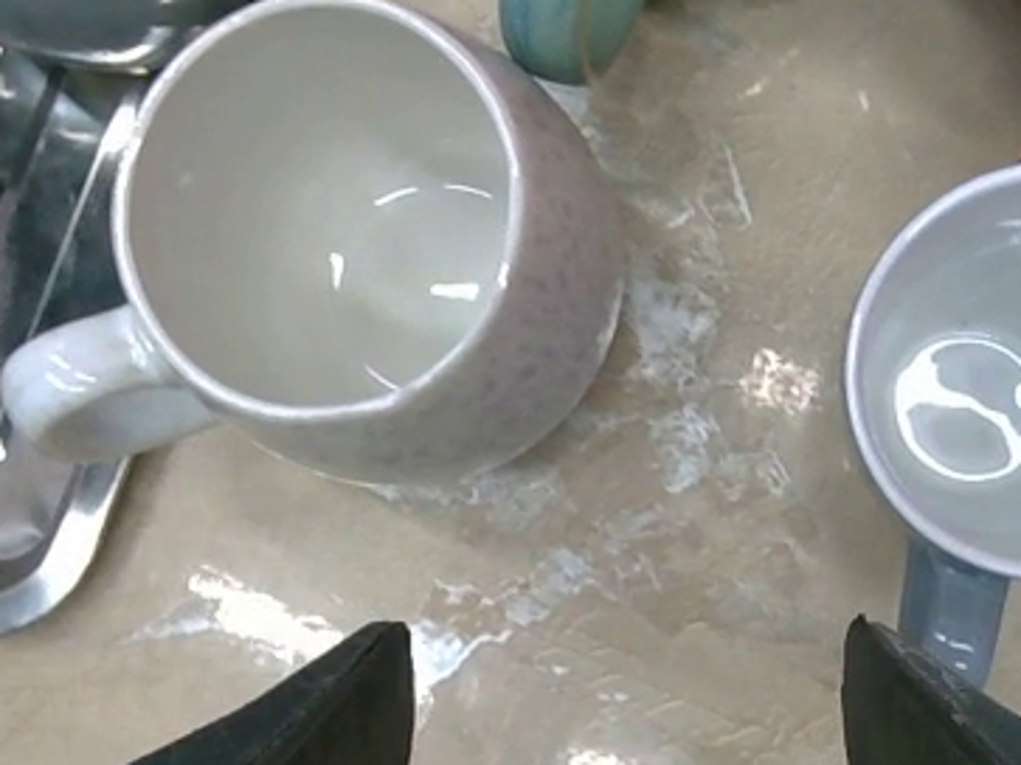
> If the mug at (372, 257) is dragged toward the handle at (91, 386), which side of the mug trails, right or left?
right
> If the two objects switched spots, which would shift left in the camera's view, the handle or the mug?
the mug
